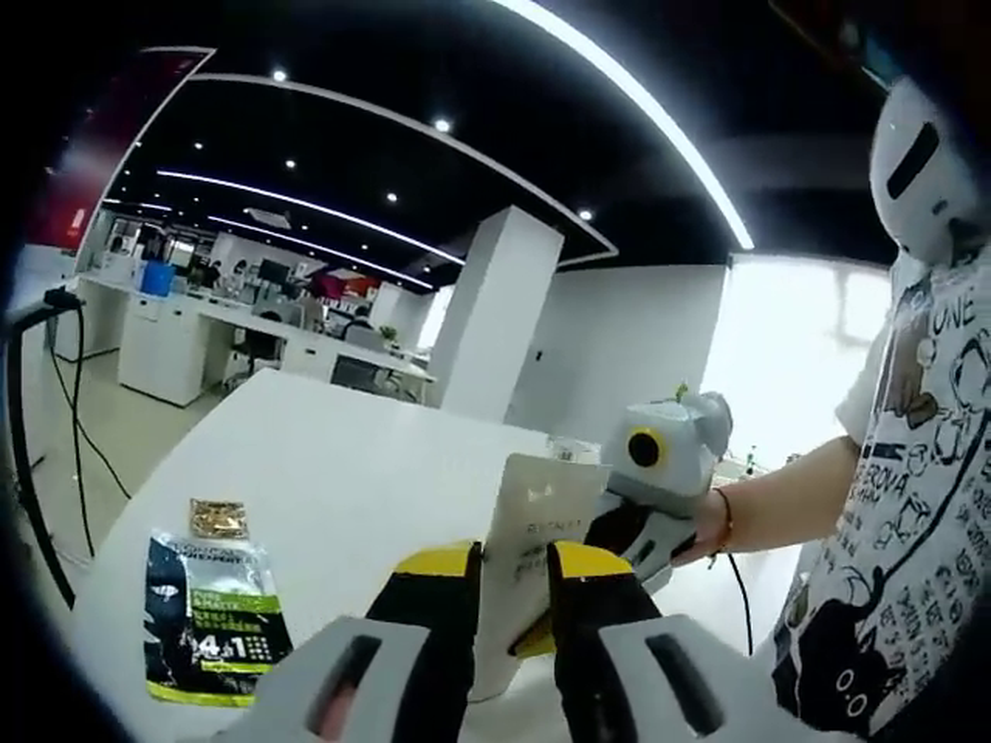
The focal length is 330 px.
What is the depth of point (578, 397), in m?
3.13
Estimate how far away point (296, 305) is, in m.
3.01
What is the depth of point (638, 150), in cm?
168.7
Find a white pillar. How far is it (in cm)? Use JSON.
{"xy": [497, 302], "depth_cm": 281.9}
